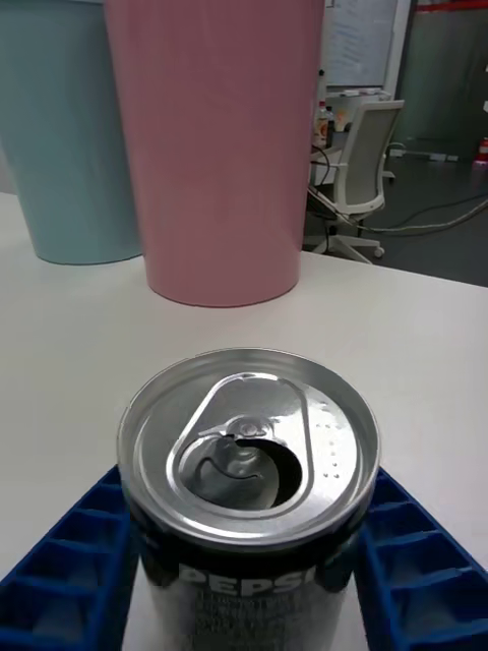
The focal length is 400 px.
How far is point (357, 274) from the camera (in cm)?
39.7
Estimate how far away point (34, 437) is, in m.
0.21
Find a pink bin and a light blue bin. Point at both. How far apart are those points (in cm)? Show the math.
Pink bin: pixel (218, 125), depth ≈ 26.4 cm
Light blue bin: pixel (61, 136), depth ≈ 35.3 cm
Difference across the image ≈ 14.9 cm
Depth difference = 35.3 - 26.4 = 8.9 cm
Total distance = √(difference across the image² + depth difference²) = √(14.9² + 8.9²) = 17.4 cm
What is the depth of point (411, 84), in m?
5.85
